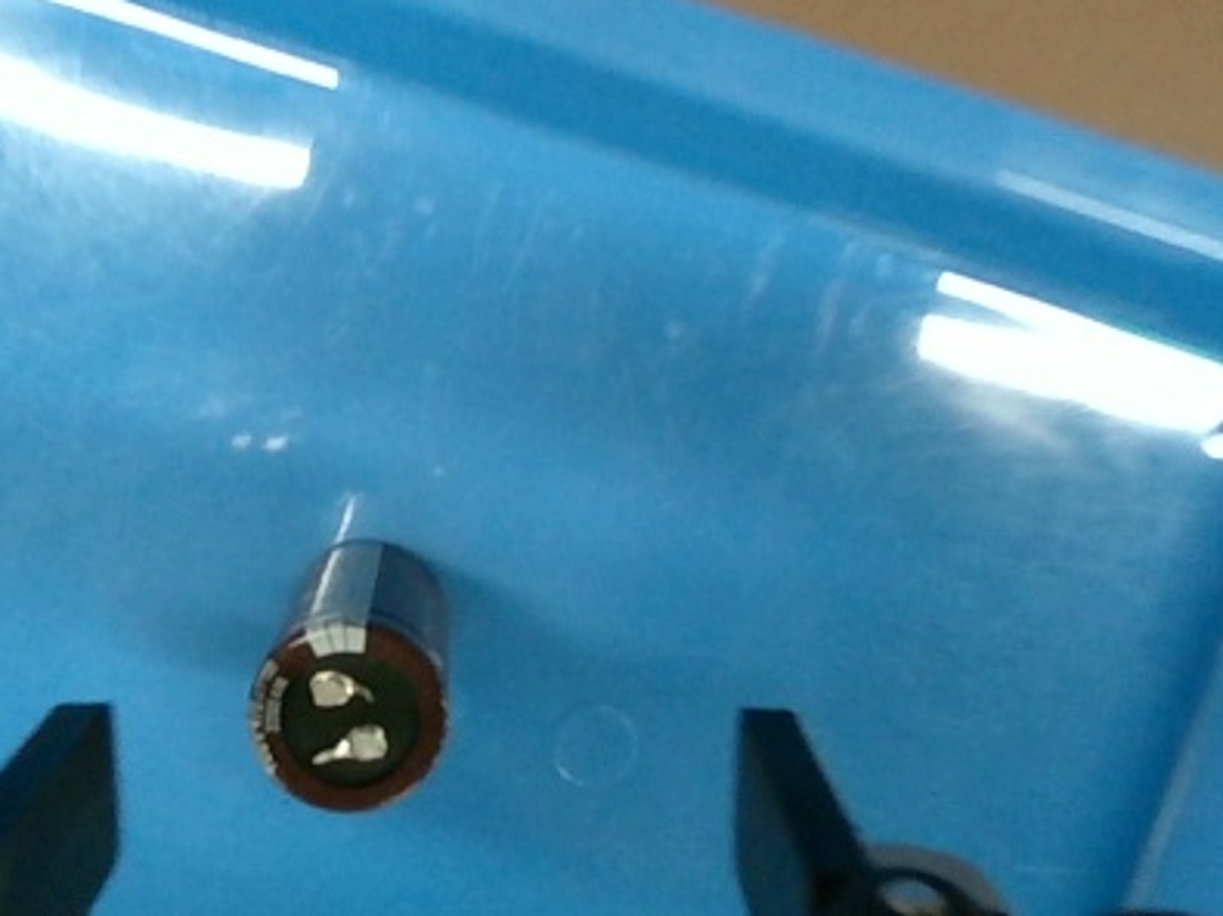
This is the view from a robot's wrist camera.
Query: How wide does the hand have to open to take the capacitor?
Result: 2.8 cm
